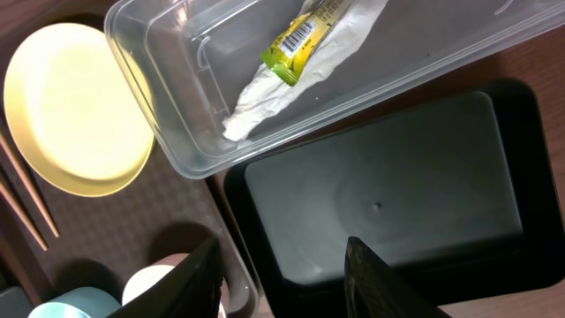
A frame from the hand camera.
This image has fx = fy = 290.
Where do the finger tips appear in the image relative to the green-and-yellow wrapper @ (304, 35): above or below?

below

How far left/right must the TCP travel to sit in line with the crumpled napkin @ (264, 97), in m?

left by 0.016 m

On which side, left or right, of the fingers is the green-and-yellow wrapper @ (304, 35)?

right

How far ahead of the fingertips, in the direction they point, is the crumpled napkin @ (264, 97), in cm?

19.5 cm

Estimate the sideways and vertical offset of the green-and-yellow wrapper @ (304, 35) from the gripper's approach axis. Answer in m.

right by 0.018 m, up by 0.065 m

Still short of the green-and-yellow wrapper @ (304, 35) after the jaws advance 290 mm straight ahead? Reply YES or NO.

NO

